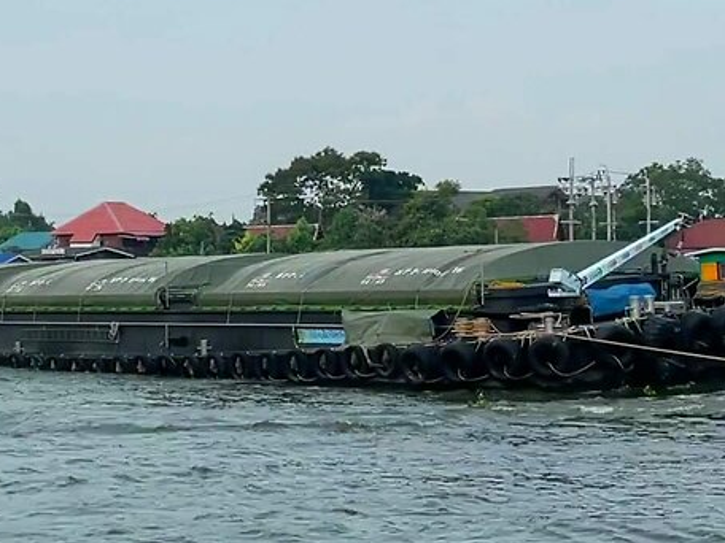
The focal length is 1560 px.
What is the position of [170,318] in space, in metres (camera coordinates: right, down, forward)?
(-3.96, 0.98, 32.13)

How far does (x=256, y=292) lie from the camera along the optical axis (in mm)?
31056

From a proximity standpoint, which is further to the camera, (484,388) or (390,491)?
(484,388)

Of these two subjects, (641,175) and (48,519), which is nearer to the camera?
(48,519)

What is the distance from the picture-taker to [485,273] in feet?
90.4

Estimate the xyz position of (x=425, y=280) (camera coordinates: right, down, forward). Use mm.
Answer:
(1093, 154, 28256)

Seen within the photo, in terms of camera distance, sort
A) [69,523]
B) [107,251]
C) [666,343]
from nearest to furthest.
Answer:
[69,523]
[666,343]
[107,251]

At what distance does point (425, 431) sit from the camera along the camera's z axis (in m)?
20.7

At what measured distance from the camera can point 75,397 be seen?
26515 millimetres

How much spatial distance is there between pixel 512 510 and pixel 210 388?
1525 cm

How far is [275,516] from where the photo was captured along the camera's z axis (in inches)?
534

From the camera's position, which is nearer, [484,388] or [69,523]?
[69,523]

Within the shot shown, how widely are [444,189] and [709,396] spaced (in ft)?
141

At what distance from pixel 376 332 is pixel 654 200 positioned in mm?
55735

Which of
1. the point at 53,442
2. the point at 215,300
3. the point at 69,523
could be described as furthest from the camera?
the point at 215,300

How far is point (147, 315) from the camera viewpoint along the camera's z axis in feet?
107

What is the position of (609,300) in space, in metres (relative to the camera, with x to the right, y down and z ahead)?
(4.06, 0.48, 26.71)

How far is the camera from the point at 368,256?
102 feet

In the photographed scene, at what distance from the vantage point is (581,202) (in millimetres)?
80688

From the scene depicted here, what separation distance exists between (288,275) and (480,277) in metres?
5.09

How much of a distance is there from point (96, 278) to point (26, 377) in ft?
13.1

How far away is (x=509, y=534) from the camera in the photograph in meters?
12.8

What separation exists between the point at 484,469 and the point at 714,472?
7.54 feet
